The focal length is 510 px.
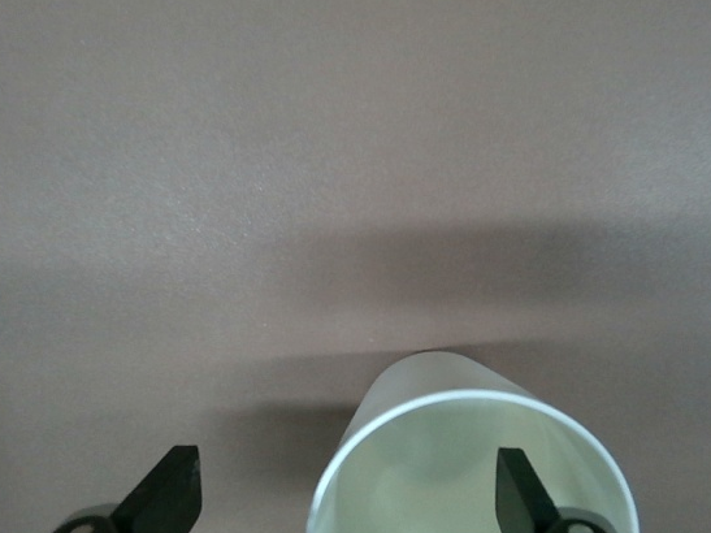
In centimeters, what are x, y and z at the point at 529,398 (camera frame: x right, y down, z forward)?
(4.3, 3.3, 12.2)

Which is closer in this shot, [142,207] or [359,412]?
[359,412]

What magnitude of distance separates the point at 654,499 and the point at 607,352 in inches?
2.54

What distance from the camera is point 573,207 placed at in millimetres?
187

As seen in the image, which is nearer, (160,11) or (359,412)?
(359,412)

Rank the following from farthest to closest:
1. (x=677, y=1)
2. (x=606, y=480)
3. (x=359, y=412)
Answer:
(x=677, y=1)
(x=359, y=412)
(x=606, y=480)

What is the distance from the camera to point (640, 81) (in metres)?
0.184

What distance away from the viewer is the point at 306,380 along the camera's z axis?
0.195m

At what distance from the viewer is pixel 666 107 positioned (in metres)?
0.184

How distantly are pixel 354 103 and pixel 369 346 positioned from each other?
0.091 metres

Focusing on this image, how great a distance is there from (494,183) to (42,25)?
0.175 metres

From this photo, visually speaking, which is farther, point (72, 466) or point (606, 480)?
point (72, 466)

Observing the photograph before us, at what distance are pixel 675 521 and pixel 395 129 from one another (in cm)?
19.2

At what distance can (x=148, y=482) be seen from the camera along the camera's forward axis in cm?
13.0

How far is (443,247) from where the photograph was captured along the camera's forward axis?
0.190 meters

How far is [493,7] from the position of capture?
18.4 cm

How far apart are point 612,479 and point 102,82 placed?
0.695ft

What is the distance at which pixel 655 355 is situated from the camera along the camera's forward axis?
0.189 m

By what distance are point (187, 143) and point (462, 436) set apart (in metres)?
0.152

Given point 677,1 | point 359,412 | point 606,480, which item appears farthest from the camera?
point 677,1

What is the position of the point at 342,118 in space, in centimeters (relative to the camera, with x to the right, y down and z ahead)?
(-0.5, -5.4, 18.8)

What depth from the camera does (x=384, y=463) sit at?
191mm

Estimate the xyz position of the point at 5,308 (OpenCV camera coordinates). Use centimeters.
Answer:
(-13.3, 1.6, 19.7)
